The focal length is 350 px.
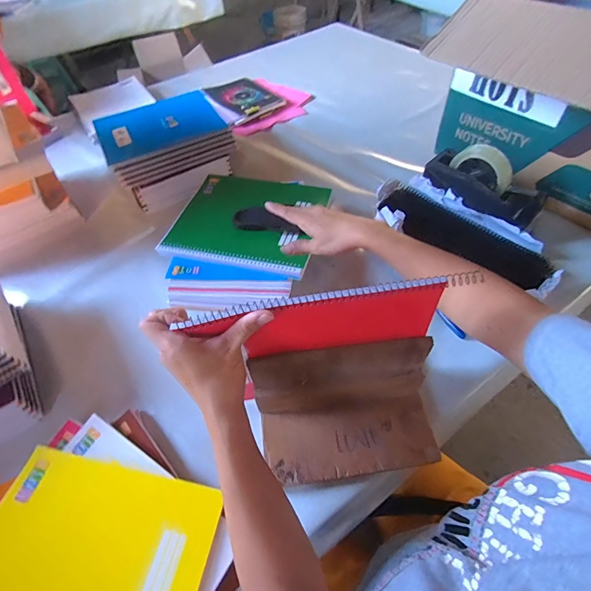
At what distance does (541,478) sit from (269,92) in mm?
1039

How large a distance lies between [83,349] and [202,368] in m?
0.359

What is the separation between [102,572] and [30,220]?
0.596 meters

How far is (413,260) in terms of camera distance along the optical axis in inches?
16.14

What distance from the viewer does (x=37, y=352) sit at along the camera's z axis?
22.17 inches

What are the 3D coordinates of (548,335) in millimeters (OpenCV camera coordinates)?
(222, 35, 309)

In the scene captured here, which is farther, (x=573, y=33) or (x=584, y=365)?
(x=573, y=33)

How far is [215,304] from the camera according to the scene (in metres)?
0.569

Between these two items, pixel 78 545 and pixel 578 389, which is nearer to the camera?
pixel 578 389

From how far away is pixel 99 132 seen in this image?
726mm

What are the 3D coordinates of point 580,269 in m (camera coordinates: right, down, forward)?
(0.470, -0.043, 0.580)

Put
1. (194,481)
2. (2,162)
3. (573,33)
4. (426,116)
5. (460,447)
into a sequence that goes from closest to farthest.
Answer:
(194,481) → (573,33) → (2,162) → (426,116) → (460,447)

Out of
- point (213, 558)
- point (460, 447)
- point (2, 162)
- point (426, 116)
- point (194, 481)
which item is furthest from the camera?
point (460, 447)

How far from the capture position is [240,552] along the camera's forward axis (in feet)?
0.969

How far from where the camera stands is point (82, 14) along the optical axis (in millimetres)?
1815

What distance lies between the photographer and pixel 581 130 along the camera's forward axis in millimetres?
539

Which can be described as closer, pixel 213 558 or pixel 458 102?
pixel 213 558

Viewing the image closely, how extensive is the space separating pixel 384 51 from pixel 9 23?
1.841 m

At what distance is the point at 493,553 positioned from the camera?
0.877 feet

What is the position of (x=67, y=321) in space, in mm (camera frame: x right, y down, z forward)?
(-377, 43, 582)

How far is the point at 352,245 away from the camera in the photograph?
1.429 ft

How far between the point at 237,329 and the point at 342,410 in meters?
0.214

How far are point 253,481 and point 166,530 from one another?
148 millimetres
